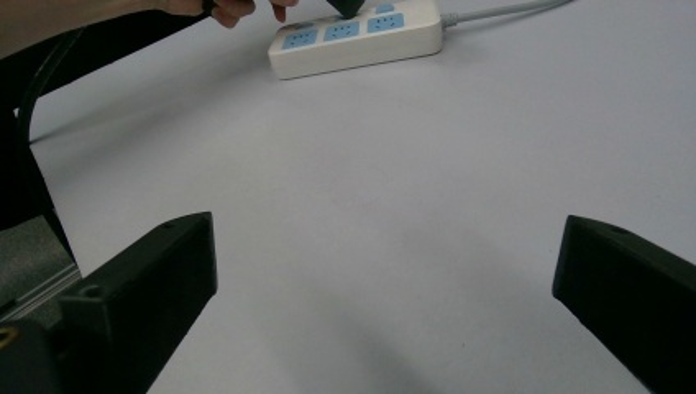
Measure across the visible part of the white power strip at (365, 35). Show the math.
Physical span ≈ 15.7 cm
Edge pixels: (270, 52), (440, 23)
Span in the image = sqrt((440 - 270)^2 + (52 - 23)^2) = 172 px
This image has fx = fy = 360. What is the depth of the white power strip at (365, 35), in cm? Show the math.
Distance = focal length * physical span / span in the image = 360 * 15.7 / 172 = 32.9 cm
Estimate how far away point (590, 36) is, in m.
0.292
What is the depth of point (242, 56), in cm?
41.3
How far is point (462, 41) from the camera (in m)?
0.328
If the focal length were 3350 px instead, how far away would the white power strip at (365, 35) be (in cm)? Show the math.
Distance = focal length * physical span / span in the image = 3350 * 15.7 / 172 = 305.8 cm
